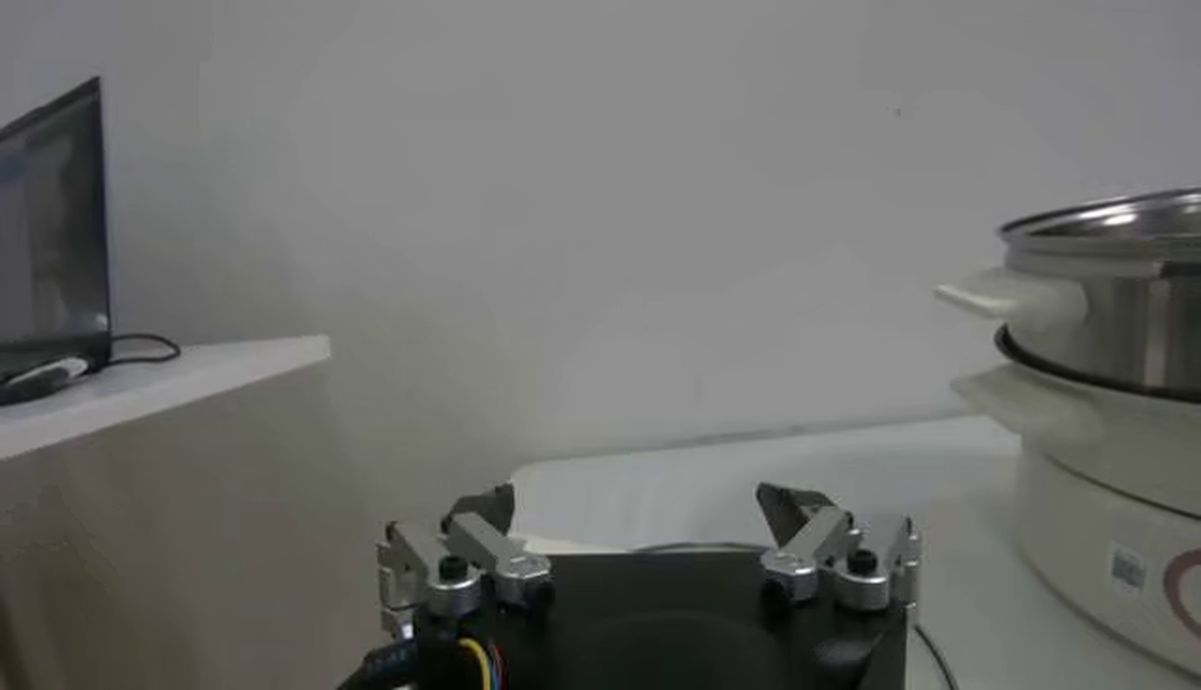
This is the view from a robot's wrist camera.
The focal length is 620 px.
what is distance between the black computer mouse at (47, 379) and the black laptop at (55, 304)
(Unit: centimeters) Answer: 21.5 centimeters.
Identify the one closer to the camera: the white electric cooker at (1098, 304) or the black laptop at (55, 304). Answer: The white electric cooker.
